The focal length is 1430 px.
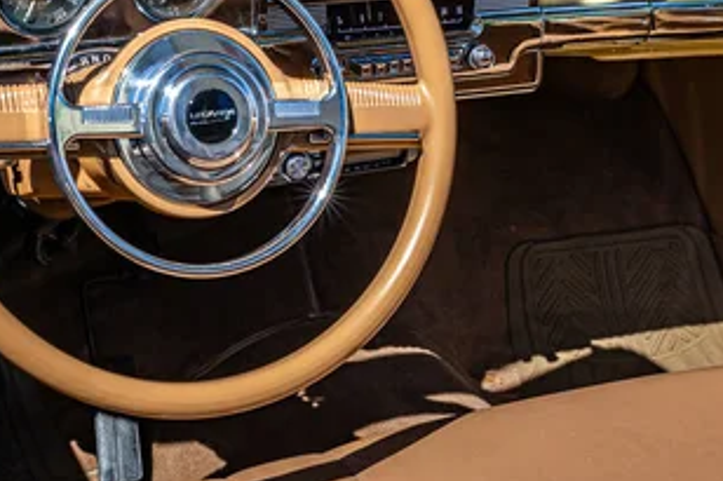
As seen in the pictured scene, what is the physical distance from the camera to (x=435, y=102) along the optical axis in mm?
1684

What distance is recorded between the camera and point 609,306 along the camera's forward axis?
2.98m

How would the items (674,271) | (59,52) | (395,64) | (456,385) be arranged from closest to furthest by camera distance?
1. (59,52)
2. (395,64)
3. (456,385)
4. (674,271)

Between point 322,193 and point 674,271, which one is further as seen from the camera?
point 674,271

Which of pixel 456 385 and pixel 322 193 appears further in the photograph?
pixel 456 385

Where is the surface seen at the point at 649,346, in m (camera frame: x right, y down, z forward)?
(0.58, 0.21, 2.94)

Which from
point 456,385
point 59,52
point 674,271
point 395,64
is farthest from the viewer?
point 674,271

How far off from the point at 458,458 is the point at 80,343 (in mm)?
1143

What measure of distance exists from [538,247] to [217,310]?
2.39ft

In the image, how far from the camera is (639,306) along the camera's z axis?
2.99 metres

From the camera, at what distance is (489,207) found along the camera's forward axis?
9.95 ft

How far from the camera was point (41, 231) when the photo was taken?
2.55 meters

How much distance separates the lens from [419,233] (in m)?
1.65

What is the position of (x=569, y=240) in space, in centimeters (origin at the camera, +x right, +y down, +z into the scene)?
(44, 0, 304)

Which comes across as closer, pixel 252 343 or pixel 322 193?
pixel 322 193

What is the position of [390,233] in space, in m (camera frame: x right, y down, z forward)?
(0.06, -0.01, 2.96)

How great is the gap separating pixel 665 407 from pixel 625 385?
0.23 feet

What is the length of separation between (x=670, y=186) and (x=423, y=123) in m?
1.57

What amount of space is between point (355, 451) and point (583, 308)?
130 centimetres

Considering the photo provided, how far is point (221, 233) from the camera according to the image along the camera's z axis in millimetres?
2788

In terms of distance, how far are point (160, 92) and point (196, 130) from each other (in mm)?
58

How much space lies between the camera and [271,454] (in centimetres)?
241

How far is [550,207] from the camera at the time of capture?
307 cm
